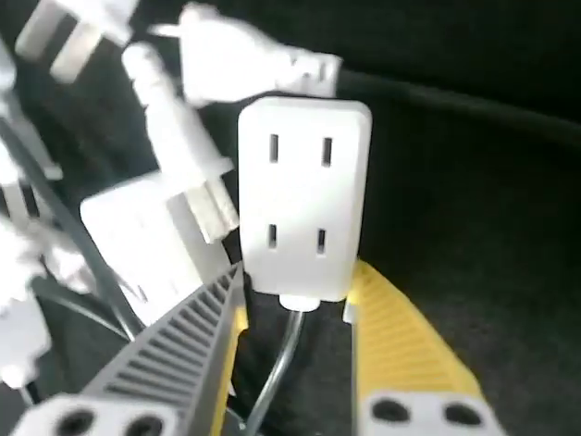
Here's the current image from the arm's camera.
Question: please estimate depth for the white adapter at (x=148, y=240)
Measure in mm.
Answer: 136

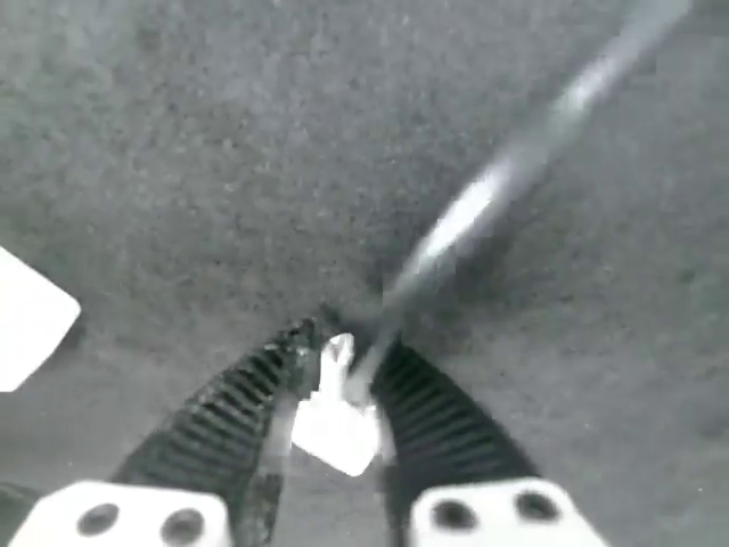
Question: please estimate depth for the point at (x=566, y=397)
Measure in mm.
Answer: 160

